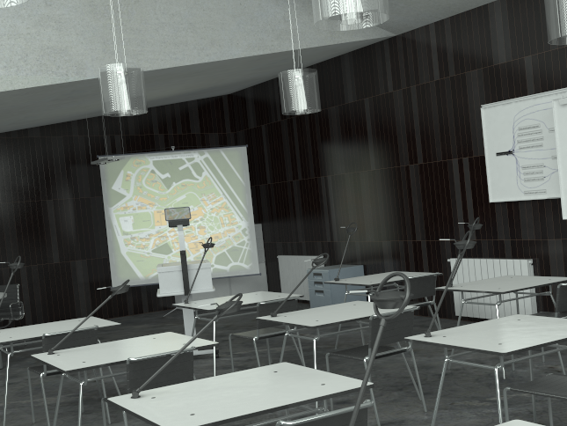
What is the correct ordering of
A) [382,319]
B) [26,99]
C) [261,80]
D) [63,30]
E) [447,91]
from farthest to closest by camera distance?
1. [261,80]
2. [447,91]
3. [26,99]
4. [63,30]
5. [382,319]

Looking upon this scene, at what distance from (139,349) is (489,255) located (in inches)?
185

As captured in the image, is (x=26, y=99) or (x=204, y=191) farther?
(x=204, y=191)

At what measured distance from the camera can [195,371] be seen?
6.93 m

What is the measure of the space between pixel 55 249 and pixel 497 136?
6195mm

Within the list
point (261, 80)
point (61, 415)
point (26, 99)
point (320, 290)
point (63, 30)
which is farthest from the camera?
point (261, 80)

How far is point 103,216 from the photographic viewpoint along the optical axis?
1117 cm

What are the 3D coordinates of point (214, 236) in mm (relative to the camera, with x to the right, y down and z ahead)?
(-953, 320, 10680)

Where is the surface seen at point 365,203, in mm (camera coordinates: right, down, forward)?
(1018, -114, 9719)

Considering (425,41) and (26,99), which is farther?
(425,41)

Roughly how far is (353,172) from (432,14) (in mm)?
2331

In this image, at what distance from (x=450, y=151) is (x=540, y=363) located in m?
2.93

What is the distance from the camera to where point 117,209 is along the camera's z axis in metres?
10.5

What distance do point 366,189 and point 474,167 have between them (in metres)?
1.82

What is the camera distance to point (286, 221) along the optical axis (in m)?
11.3

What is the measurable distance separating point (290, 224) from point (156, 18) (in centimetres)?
448

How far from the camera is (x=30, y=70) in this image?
6.74 metres

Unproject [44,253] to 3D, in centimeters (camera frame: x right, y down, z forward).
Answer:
(-329, 56, 1069)

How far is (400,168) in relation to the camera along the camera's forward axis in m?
9.12

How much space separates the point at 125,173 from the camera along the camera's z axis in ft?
34.6

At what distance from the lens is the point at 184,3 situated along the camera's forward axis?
24.9 feet

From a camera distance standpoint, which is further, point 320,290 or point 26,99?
point 320,290

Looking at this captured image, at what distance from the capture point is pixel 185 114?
11962 mm
